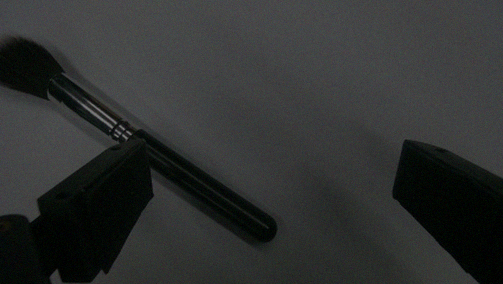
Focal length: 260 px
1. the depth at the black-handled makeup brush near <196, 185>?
11.1 centimetres
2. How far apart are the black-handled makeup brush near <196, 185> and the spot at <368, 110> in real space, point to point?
9.2 centimetres
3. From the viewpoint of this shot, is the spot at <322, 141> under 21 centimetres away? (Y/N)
Y
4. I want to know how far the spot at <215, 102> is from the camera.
12.9 centimetres
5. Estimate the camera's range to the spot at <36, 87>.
11.4 centimetres
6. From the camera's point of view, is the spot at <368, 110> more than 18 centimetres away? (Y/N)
N
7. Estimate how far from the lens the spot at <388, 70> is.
13.6 centimetres
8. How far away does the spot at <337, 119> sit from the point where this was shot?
12.9 centimetres
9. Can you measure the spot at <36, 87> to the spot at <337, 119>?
14.0 centimetres
